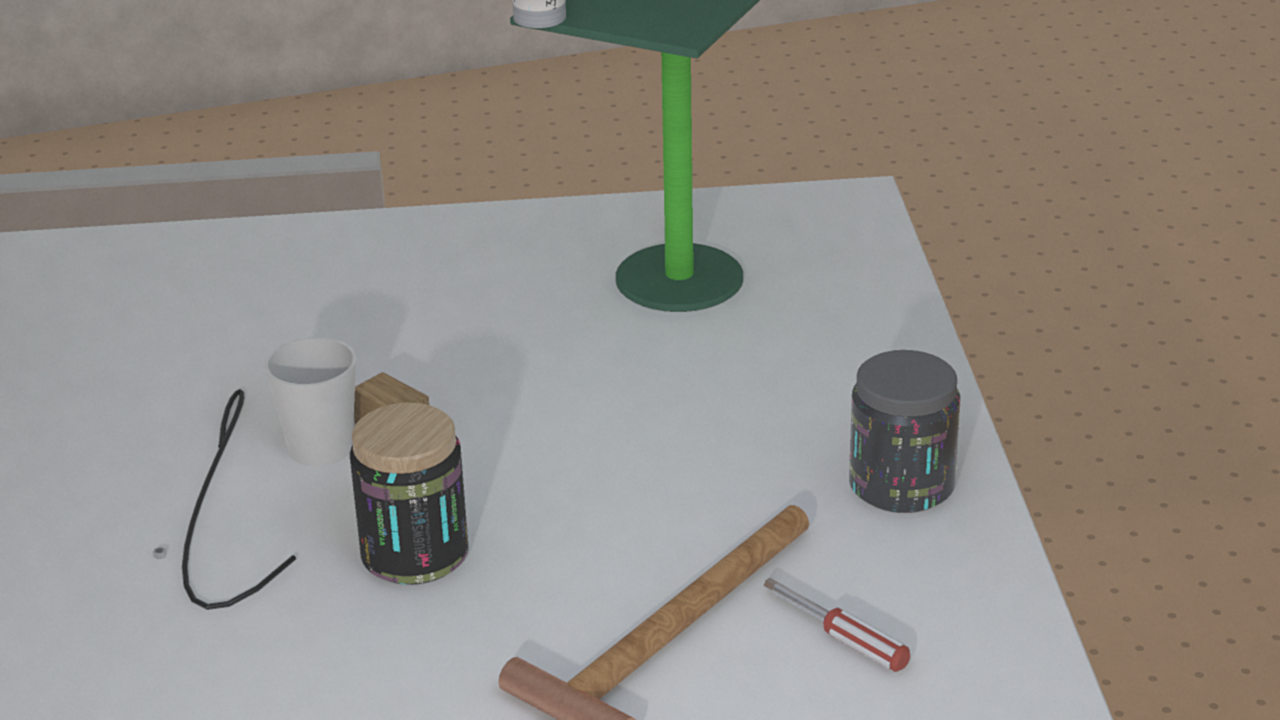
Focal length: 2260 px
- From the camera's point of view, is pixel (1079, 385) more than 1 m away? Return JSON.
- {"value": true}
- Distance of the screwdriver located at (849, 629) from the lens (metres)? Return JSON.
- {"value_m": 1.69}
- From where this photo was taken, how far away is pixel (751, 388) (metres)? Return JSON.
- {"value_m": 2.00}
- Which is nearer to the camera, would you say: the jar located at (409, 493) or pixel (386, 365)? Return JSON.
- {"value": "jar located at (409, 493)"}
- How far is the screwdriver located at (849, 629) from pixel (1079, 385) (metres)? Return JSON.
- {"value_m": 1.64}
